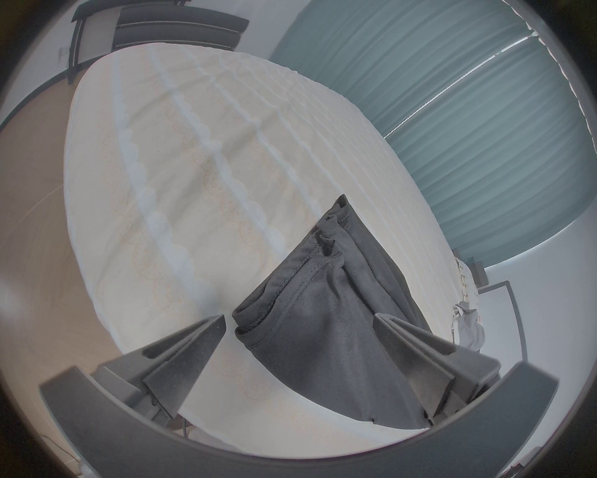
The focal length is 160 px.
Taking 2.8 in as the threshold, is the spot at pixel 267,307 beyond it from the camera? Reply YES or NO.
YES
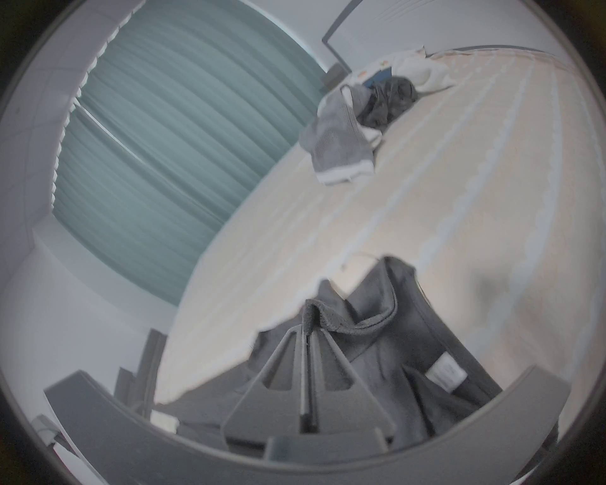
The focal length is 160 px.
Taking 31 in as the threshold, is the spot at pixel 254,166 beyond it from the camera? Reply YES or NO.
YES
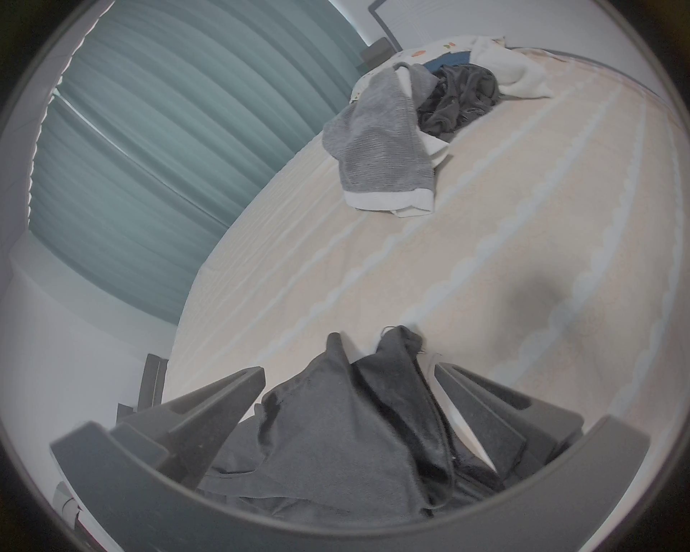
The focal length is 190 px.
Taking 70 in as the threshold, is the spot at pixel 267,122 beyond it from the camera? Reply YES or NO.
NO
